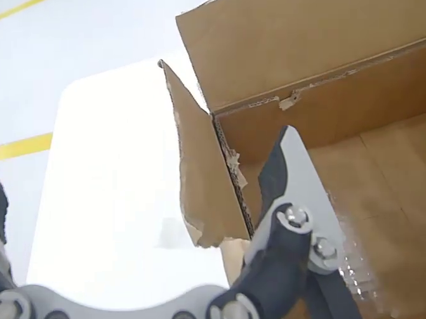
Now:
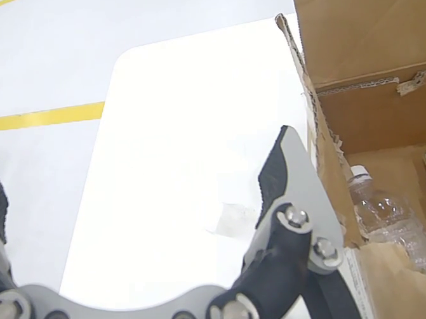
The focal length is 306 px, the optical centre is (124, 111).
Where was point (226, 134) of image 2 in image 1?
[161, 154]
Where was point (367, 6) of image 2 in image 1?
[241, 42]
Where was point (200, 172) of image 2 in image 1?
[141, 191]
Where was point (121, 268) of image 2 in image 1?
[75, 292]
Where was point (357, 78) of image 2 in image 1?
[245, 100]
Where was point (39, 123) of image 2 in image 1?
out of view
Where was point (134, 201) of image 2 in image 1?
[83, 226]
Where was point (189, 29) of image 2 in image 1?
[137, 53]
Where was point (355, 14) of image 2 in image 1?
[233, 49]
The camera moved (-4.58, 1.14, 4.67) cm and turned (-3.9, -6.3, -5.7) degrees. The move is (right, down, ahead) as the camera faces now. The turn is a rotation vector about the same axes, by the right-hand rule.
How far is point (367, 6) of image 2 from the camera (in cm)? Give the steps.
In image 1: (241, 42)
Lens distortion: too large to triangulate
Depth ≈ 25.8 cm
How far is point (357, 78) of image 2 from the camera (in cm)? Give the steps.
In image 1: (245, 100)
Lens distortion: too large to triangulate
Depth ≈ 28.6 cm
